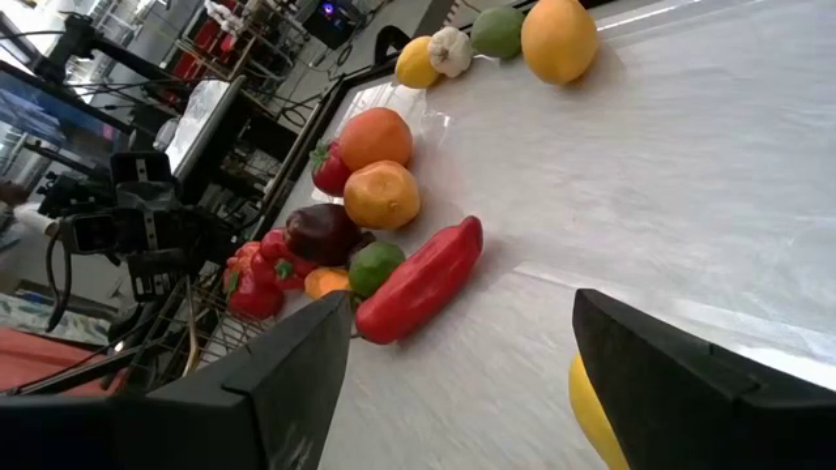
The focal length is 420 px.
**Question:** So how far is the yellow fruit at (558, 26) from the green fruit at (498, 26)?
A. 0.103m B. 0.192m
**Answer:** A.

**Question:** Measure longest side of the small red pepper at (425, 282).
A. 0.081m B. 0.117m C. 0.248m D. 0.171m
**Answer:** B.

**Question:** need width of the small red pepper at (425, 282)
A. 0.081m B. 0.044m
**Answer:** B.

